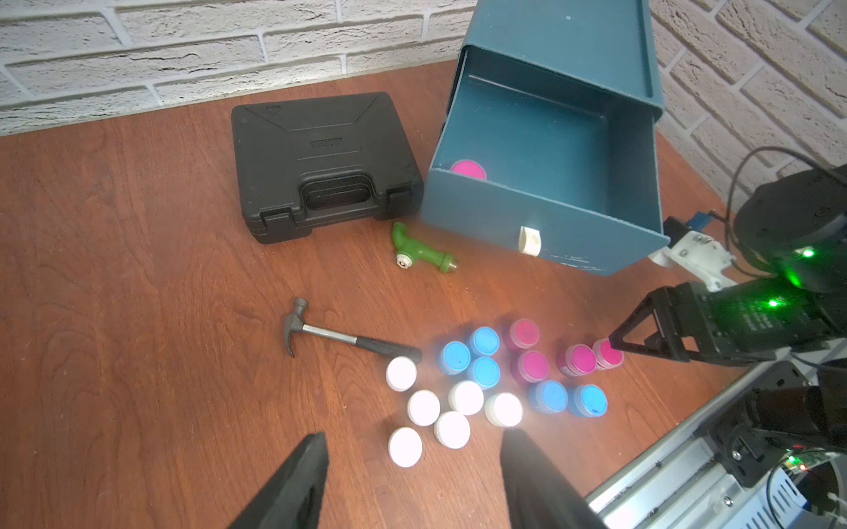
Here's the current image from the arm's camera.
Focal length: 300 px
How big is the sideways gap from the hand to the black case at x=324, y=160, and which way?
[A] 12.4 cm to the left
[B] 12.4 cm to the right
[A] 12.4 cm to the left
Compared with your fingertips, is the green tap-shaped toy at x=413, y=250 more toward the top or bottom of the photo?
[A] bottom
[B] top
[B] top
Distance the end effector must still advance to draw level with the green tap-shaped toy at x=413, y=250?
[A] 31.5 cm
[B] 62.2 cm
[A] 31.5 cm
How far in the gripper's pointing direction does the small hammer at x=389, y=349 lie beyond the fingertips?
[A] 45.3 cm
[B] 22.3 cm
[B] 22.3 cm
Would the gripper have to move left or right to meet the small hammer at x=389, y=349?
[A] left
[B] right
[A] left
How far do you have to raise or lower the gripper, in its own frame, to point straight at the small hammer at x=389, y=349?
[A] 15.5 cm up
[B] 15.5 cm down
[B] 15.5 cm down
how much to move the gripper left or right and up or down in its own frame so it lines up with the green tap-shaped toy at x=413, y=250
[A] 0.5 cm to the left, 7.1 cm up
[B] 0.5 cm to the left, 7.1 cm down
[B] 0.5 cm to the left, 7.1 cm down
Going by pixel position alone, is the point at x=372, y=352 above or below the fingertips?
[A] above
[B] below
[A] above
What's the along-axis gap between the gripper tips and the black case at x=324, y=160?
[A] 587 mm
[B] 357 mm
[B] 357 mm
